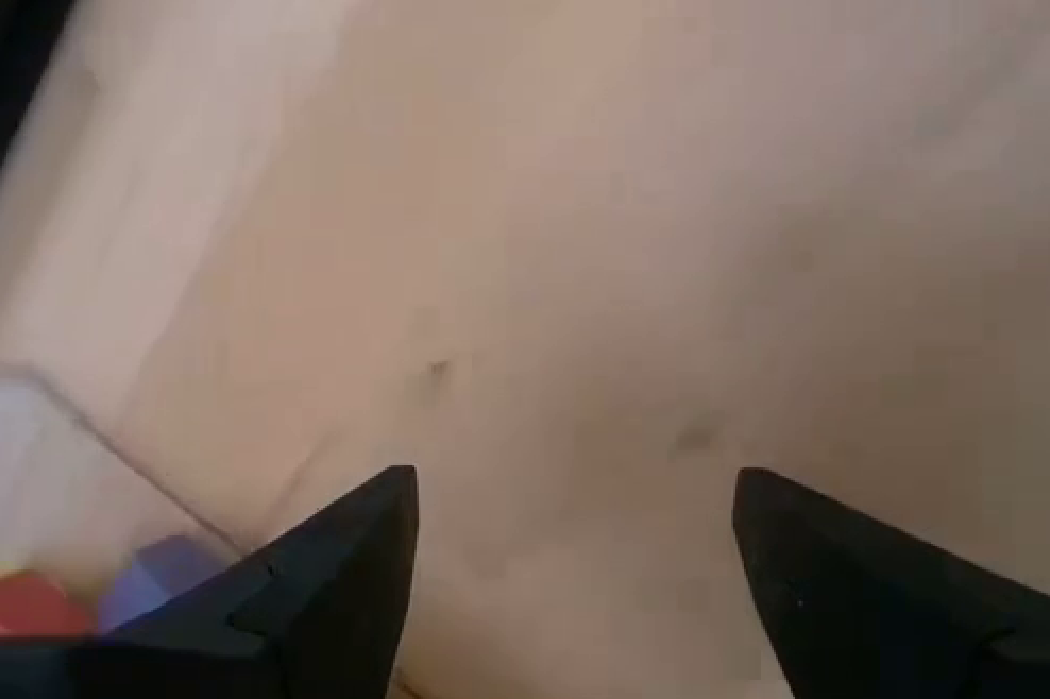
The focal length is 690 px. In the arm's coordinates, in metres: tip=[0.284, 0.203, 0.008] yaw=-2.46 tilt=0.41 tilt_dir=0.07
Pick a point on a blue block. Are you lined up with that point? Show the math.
Blue block: pixel (173, 566)
Spot straight below the gripper: (599, 482)
Offset right in the picture ≈ -0.095 m
Offset up in the picture ≈ -0.025 m
Picture right, in the arm's axes = (cos(yaw), sin(yaw)) = (cos(-2.46), sin(-2.46)) = (-0.777, -0.630)
Picture up, in the arm's axes = (-sin(yaw), cos(yaw)) = (0.630, -0.777)
Move = offset right × picture right + offset up × picture up = -0.095 × (-0.777, -0.630) + (-0.025) × (0.630, -0.777) = (0.058, 0.079) m
Goal = tip + move = (0.284, 0.203) + (0.058, 0.079) = (0.342, 0.282) m
Length of the move = √(0.058² + 0.079²) = 0.098 m
Lined up (within 0.02 m)? 0.098 ≥ 0.02, so no
